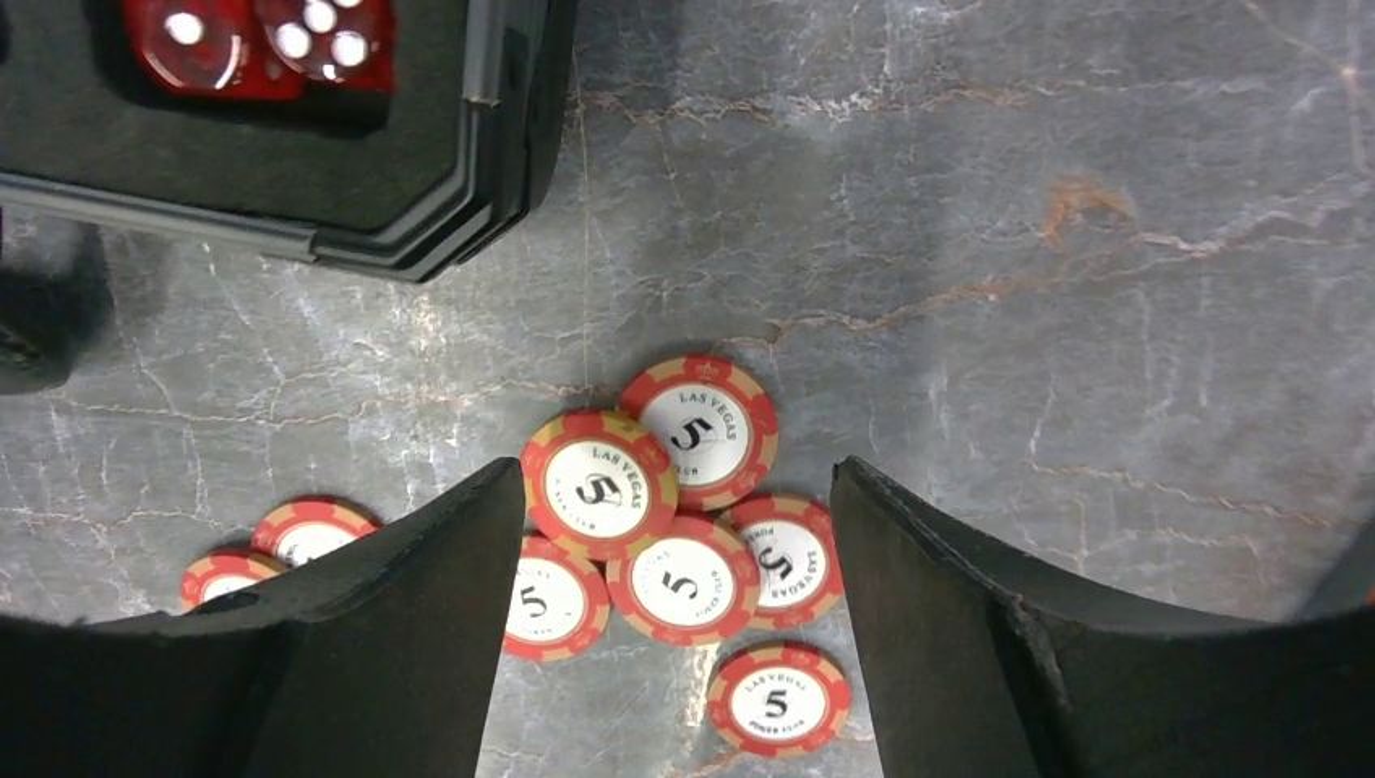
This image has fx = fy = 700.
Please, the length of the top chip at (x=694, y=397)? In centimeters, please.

It's about 3.8 centimeters long.

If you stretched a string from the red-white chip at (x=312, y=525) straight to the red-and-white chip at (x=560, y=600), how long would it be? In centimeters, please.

Approximately 6.7 centimeters.

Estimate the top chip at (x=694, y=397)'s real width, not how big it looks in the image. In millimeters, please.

27 millimeters

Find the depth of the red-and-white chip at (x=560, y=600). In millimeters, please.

It's 185 millimeters away.

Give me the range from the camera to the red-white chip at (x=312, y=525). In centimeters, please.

Approximately 17.9 centimeters.

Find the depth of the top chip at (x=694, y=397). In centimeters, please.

16.4 centimeters, roughly.

